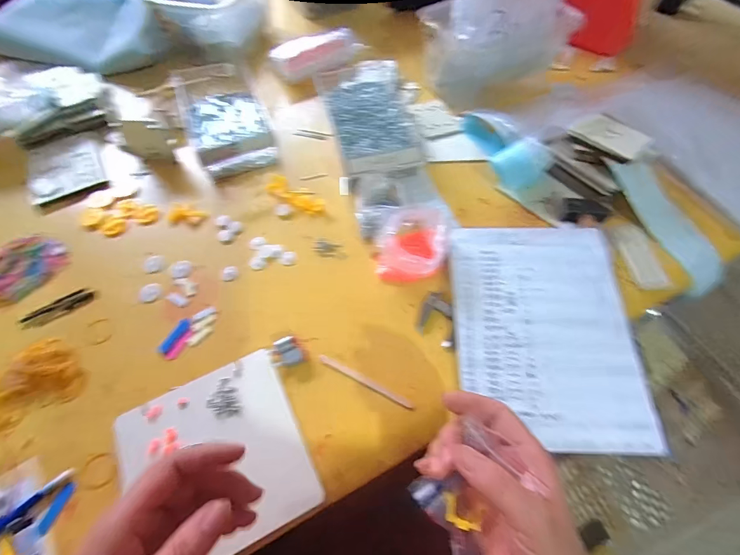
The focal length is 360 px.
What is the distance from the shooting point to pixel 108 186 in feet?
1.975

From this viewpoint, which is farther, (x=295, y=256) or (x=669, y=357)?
(x=669, y=357)

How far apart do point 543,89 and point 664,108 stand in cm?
21.1

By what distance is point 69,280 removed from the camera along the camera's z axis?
0.510m

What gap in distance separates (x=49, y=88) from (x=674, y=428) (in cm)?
132.4

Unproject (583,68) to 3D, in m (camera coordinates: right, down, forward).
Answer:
(0.454, -0.443, 0.771)

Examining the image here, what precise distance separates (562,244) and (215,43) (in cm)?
75.0

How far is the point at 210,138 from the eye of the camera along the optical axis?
0.626 meters

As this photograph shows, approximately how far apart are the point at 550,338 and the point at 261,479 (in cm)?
35.7

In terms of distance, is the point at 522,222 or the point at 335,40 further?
the point at 335,40

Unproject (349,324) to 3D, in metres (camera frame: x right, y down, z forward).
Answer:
(-0.026, 0.059, 0.459)

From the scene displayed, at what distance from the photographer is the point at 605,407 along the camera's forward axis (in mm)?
400

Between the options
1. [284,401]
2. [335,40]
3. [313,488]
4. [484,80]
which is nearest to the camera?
[313,488]

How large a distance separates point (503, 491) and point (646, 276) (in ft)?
1.319

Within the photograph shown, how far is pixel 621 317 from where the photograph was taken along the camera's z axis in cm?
43.6

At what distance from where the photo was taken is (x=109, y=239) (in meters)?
0.539

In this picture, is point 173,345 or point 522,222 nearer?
point 173,345

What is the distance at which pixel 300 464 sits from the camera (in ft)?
1.235

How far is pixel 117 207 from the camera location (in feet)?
1.848

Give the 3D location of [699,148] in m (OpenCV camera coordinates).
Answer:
(0.556, -0.217, 0.613)

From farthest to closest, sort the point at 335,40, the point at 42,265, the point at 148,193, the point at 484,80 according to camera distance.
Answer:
the point at 335,40 > the point at 484,80 > the point at 148,193 > the point at 42,265

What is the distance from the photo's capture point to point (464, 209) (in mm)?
549

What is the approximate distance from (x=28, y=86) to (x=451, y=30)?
0.737 meters
